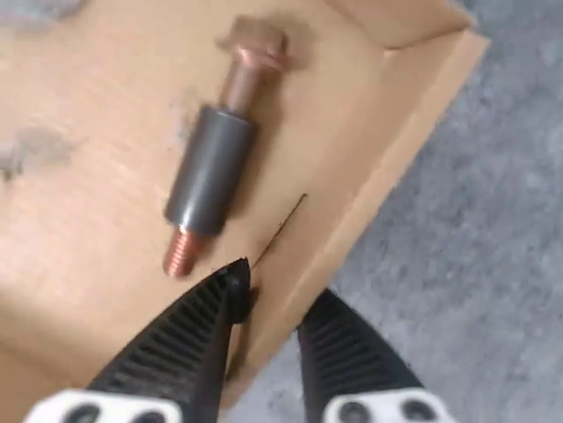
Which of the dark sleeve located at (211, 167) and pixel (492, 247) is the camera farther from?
pixel (492, 247)

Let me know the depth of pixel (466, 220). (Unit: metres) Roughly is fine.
0.15 metres.

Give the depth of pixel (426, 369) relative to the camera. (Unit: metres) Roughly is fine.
The depth is 0.17 metres.

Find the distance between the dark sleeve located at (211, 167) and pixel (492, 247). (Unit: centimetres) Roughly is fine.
Best guess: 11 centimetres.

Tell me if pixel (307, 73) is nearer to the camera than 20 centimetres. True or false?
true

